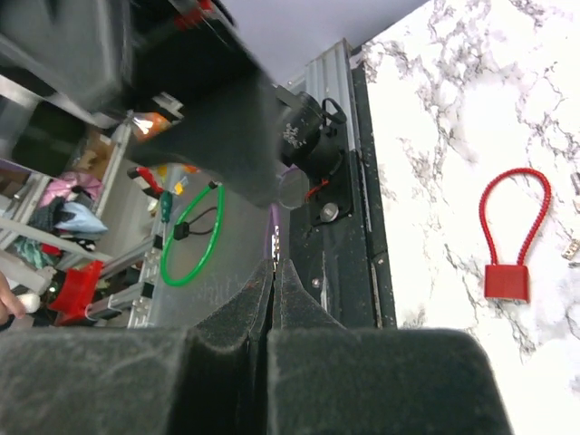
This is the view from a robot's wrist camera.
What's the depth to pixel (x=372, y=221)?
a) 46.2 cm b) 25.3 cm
a
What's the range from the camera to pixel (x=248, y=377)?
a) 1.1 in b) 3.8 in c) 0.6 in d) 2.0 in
d
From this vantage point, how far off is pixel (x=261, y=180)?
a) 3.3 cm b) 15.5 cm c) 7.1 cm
b
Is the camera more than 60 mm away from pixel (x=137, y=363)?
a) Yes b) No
b
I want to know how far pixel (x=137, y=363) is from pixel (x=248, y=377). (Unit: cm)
2.1 cm
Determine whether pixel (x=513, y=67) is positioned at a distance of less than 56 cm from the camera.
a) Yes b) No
a
